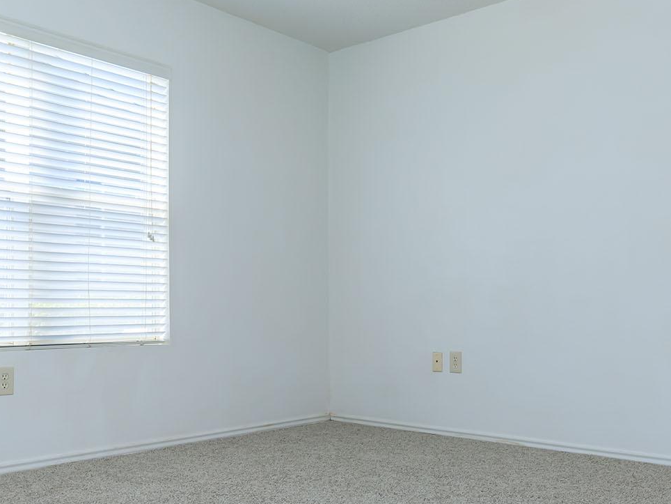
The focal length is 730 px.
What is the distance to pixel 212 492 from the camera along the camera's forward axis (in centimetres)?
265

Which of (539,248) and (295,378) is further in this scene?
(295,378)

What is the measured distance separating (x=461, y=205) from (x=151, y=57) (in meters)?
1.71

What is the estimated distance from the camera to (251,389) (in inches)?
156

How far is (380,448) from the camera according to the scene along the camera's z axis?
342 centimetres

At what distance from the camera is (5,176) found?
10.4 ft

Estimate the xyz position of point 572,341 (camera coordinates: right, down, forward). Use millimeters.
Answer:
(1131, 433, 3363)

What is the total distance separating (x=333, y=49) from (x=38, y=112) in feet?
6.24

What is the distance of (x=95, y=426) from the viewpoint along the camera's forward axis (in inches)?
130

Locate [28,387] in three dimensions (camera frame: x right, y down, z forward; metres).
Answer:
(-1.27, 0.58, 3.11)

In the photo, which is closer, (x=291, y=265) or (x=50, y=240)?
(x=50, y=240)

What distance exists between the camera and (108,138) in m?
3.52

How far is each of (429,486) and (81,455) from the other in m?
1.58

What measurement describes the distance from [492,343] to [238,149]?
5.60ft

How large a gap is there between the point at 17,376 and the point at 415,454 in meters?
1.74

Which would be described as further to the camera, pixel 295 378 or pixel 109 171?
pixel 295 378

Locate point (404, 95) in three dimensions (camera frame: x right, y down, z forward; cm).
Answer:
(41, -87, 419)

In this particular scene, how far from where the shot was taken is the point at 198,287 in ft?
12.4

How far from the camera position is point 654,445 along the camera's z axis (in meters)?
3.04

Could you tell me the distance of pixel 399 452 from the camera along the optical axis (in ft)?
10.9

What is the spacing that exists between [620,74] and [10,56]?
2646mm
